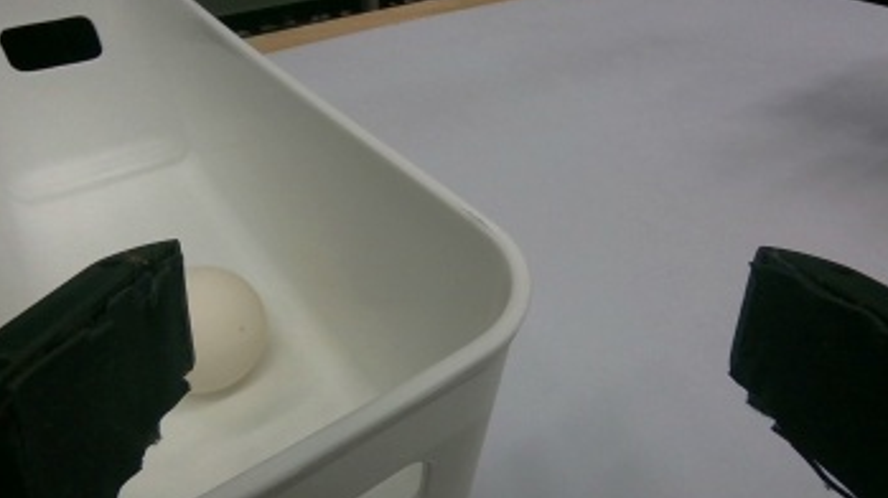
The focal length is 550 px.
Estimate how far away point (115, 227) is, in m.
0.25
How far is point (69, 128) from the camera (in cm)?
27.6
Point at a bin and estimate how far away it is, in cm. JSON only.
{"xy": [380, 181], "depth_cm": 12.6}
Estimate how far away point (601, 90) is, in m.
0.37
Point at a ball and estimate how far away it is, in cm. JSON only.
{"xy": [220, 344], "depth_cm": 17.6}
